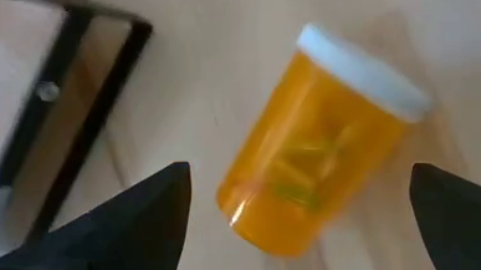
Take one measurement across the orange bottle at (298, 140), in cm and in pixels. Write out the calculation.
Actual size ≈ 4.0 cm
Edges: (258, 120), (368, 177)
Apparent size = sqrt((368 - 258)^2 + (177 - 120)^2) = 124 px
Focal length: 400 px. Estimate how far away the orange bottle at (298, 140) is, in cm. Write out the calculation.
Depth = focal length * actual size / apparent size = 400 * 4.0 / 124 = 12.9 cm
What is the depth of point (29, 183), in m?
0.176
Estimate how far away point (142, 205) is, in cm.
7.8
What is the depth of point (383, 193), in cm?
14.8
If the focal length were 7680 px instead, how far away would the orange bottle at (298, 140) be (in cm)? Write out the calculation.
Depth = focal length * actual size / apparent size = 7680 * 4.0 / 124 = 247.7 cm
